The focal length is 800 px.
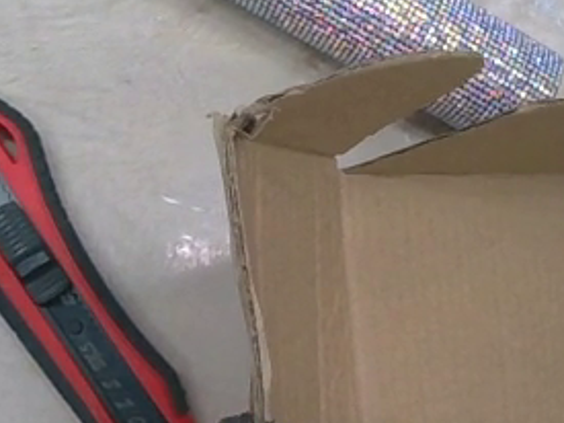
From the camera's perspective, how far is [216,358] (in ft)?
0.889

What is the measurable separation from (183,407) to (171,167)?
8.3cm

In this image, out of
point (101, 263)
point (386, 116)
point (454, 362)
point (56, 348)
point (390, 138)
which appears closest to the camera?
point (386, 116)

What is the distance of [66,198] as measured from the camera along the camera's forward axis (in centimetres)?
27.2

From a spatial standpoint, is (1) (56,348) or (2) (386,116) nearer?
(2) (386,116)

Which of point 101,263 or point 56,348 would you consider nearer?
point 56,348

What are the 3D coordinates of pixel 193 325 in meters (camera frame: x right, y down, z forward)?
(-0.030, 0.039, 0.272)

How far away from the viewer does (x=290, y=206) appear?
16.3cm

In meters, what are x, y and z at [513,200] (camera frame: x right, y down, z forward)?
(0.060, -0.003, 0.206)

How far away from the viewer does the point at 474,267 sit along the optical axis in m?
0.198

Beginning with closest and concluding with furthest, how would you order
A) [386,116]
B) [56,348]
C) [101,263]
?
1. [386,116]
2. [56,348]
3. [101,263]

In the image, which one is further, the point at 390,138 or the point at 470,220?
the point at 390,138

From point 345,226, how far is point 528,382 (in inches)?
2.49

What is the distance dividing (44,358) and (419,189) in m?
0.129

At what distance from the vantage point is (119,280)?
0.886 feet

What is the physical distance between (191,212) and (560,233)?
0.125 metres

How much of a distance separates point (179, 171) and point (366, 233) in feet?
0.355

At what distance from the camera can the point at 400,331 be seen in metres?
0.188

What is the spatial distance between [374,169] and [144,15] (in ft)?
0.441

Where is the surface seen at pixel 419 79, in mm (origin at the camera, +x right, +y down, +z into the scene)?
(26, -25, 154)

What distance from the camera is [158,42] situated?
0.288 m

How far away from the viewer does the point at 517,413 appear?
196 mm

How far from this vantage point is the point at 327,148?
0.584 feet
